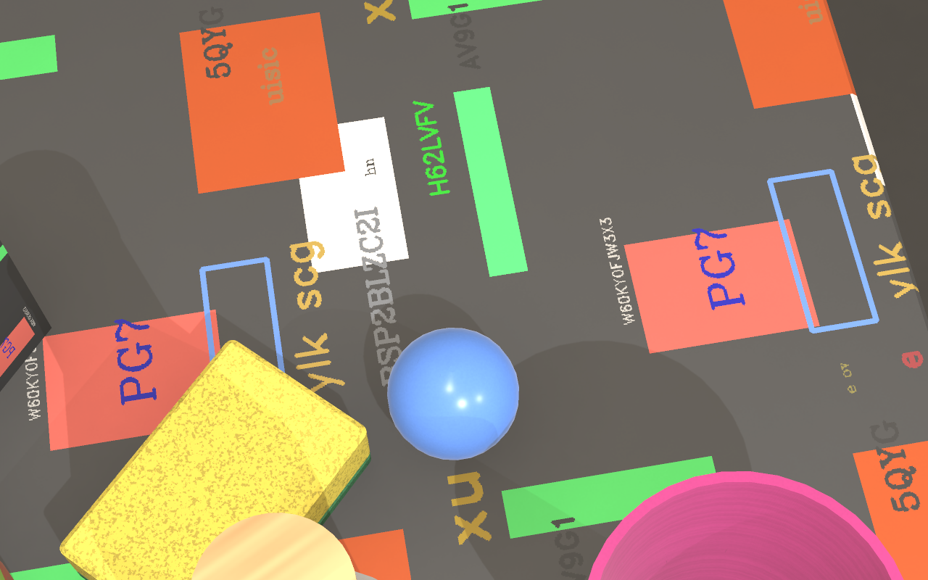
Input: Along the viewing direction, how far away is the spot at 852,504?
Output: around 0.538 metres
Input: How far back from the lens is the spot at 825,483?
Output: around 0.541 metres
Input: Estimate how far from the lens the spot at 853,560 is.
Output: around 0.442 metres
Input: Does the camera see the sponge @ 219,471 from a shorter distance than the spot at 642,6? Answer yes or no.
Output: yes
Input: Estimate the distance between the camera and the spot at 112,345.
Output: around 0.563 metres
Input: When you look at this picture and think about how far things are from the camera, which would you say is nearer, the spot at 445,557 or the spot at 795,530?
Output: the spot at 795,530
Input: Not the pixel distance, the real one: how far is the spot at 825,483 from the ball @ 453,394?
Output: around 0.130 metres
